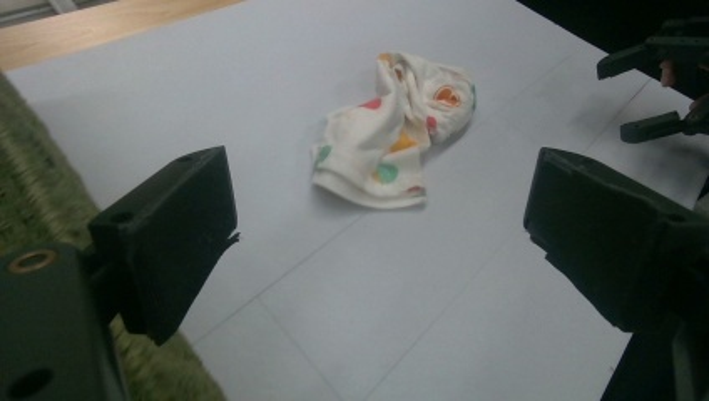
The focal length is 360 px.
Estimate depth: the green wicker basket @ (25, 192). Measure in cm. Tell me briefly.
In this image, the depth of the green wicker basket @ (25, 192) is roughly 13.0 cm.

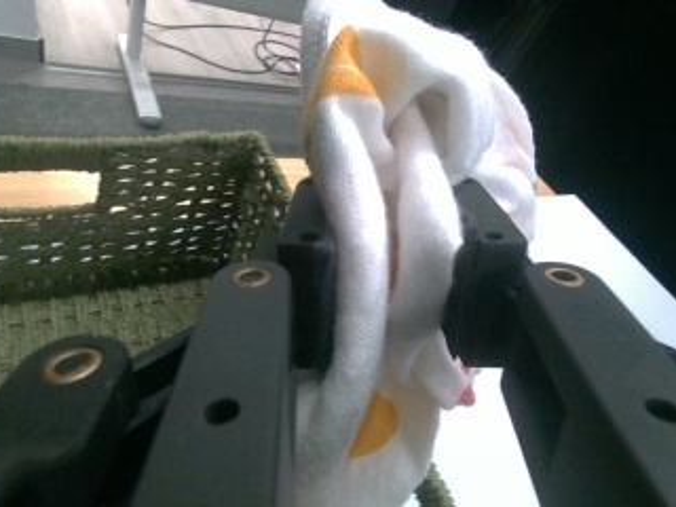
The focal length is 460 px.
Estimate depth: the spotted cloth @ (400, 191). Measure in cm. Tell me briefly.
In this image, the depth of the spotted cloth @ (400, 191) is roughly 9.5 cm.

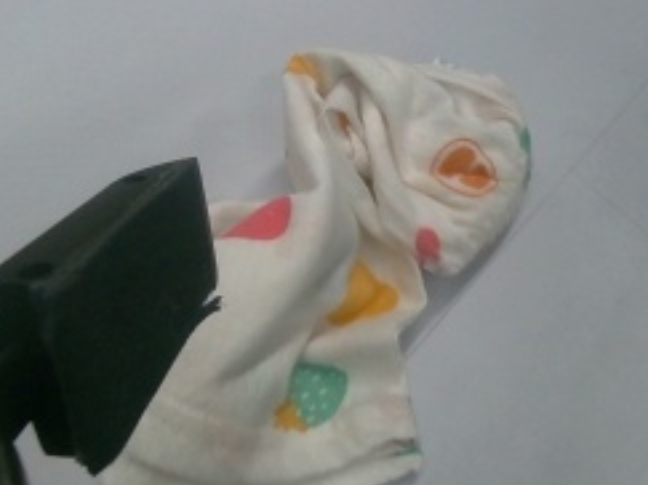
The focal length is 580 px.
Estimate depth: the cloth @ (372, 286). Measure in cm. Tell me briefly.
In this image, the depth of the cloth @ (372, 286) is roughly 20.1 cm.

